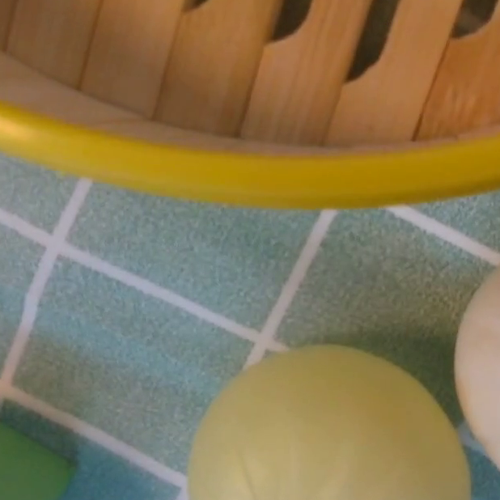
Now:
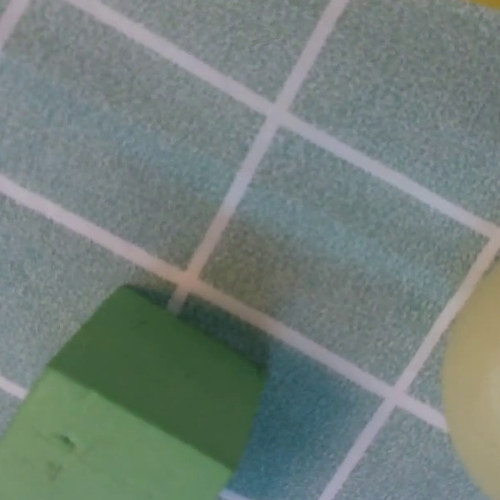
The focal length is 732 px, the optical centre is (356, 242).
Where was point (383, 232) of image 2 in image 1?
[160, 340]
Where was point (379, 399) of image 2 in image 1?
[176, 488]
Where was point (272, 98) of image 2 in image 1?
[50, 231]
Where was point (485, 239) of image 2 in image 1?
[251, 342]
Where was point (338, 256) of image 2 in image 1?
[126, 361]
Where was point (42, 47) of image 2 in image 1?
out of view
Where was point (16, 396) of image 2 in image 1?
out of view
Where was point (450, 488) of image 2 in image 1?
out of view
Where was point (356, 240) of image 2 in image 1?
[138, 348]
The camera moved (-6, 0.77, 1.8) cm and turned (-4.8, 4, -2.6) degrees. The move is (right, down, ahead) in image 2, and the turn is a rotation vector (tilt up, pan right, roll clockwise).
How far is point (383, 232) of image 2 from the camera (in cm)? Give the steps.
In image 1: (160, 340)
Lens distortion: small
Without the rotation = (160, 340) rotated by (4.8, -4, 2.6) degrees = (103, 269)
Parallax in x = 103 - 383 = -280 px
Pixels from centre = 103 - 356 = -253 px
Depth = (focal length * move right - pixels from centre * move ahead) / parallax = (732 * (-6) - (-253) * 1.8) / (-280) = (-4392 - (-455.4)) / (-280) = -3936.6 / (-280) = 14.1 cm
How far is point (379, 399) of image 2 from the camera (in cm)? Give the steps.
In image 1: (176, 488)
Lens distortion: small
Without the rotation = (176, 488) rotated by (4.8, -4, 2.6) degrees = (116, 416)
Parallax in x = 116 - 379 = -263 px
Pixels from centre = 116 - 356 = -240 px
Depth = (focal length * move right - pixels from centre * move ahead) / parallax = (732 * (-6) - (-240) * 1.8) / (-263) = (-4392 - (-432)) / (-263) = -3960 / (-263) = 15.1 cm
